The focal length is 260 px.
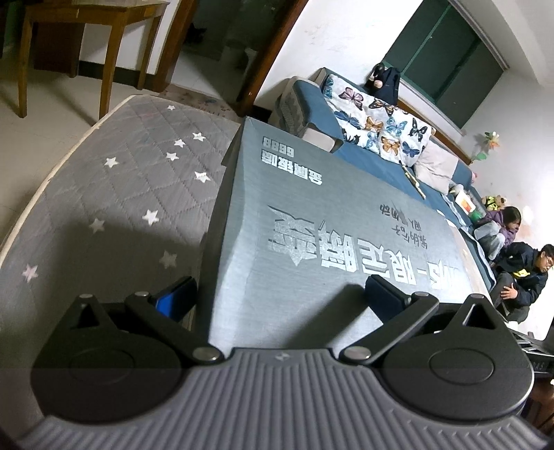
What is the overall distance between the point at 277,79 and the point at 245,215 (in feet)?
6.815

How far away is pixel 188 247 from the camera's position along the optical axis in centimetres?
32.0

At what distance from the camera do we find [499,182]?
91.17 inches

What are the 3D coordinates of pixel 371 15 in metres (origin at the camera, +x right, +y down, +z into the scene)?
(0.701, -1.584, 1.470)

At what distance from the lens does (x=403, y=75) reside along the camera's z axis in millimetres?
2498

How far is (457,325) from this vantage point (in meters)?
0.064

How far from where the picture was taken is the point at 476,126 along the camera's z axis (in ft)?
8.988

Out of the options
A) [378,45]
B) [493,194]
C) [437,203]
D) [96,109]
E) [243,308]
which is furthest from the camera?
[493,194]

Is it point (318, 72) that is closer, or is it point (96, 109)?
point (96, 109)

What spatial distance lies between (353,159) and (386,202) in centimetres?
149.4

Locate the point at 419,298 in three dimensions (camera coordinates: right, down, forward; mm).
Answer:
(55, 32, 89)

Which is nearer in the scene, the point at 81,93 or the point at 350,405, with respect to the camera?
the point at 350,405

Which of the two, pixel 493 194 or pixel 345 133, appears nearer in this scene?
pixel 345 133

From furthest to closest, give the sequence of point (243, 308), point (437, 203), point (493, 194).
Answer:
point (493, 194)
point (437, 203)
point (243, 308)

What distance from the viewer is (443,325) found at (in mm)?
80

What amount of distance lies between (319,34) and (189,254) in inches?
78.48

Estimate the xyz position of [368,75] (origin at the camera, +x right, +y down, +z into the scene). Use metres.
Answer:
(0.748, -1.214, 1.883)

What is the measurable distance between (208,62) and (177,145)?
10.072ft

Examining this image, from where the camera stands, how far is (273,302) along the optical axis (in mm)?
114

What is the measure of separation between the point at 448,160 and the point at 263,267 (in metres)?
2.893

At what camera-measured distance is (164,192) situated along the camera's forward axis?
0.358 meters

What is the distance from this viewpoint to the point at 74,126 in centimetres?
118.4

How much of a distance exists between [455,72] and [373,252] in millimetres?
3702
